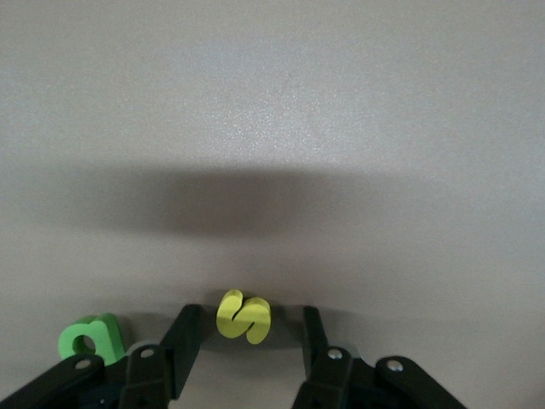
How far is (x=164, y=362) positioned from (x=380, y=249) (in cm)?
10.1

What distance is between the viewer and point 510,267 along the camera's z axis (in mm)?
154

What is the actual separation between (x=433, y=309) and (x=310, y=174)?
88 millimetres

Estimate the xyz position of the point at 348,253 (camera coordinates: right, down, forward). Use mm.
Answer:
(34, 22, 152)

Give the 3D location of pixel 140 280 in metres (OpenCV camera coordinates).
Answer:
(-0.062, 0.035, 0.152)

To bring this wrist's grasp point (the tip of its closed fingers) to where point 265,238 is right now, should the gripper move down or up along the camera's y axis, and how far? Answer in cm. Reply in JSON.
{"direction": "up", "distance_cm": 4.5}

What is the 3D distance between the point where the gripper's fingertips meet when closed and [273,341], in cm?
1.3

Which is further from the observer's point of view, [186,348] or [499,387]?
[499,387]

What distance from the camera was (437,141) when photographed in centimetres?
14.6

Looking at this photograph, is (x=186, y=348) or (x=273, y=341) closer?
(x=186, y=348)

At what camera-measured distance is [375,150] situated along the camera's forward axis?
0.146 metres

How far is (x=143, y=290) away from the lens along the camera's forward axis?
0.500 feet

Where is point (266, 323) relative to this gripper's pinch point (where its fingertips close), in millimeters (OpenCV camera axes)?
(7, -7, -16)

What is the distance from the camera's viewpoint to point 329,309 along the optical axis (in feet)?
0.509

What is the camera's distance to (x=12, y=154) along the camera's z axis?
14.3 centimetres

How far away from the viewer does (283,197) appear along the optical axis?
148mm

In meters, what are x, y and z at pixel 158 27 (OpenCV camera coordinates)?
(-0.049, -0.075, 0.138)

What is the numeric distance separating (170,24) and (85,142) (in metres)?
0.063

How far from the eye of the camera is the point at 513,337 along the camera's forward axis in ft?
0.520

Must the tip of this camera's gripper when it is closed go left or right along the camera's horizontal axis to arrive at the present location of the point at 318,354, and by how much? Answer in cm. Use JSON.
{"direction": "right", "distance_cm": 2.6}

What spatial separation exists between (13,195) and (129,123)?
0.203 ft

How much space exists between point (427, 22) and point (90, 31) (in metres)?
0.143

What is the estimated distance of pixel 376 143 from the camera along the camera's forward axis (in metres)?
0.146

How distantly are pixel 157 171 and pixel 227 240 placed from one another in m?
0.044
